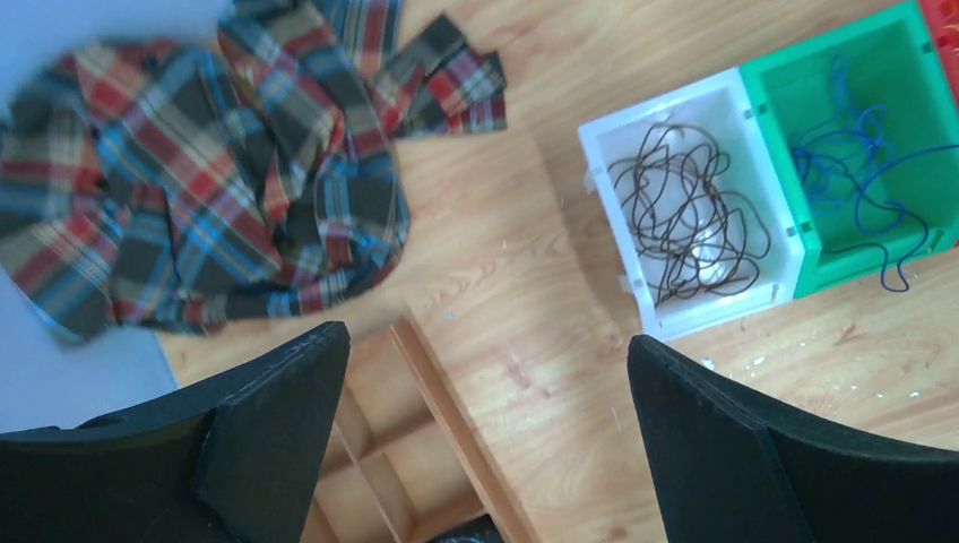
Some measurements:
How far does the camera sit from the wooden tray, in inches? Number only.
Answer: 18.1
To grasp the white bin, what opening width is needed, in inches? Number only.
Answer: 4.7
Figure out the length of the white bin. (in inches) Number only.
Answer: 7.2
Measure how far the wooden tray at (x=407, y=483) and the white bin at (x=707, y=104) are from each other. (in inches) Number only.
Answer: 16.3
